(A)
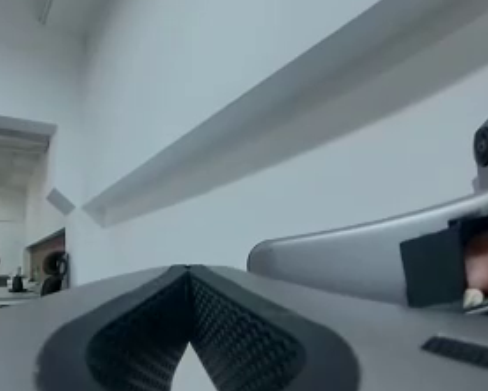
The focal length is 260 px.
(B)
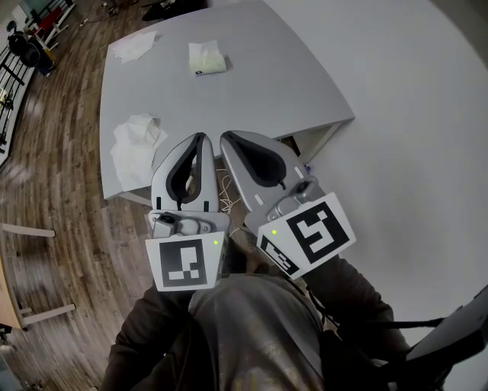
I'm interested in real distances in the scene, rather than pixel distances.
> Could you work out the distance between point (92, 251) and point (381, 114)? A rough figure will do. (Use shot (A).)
Around 1809 mm
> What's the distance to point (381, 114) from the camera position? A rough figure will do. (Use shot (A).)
Around 582 mm
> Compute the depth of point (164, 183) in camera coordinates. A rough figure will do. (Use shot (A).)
Around 1190 mm
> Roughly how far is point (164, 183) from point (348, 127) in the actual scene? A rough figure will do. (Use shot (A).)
Around 838 mm
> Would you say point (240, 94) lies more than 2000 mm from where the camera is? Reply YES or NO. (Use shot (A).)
NO
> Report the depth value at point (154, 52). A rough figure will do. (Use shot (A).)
Around 982 mm
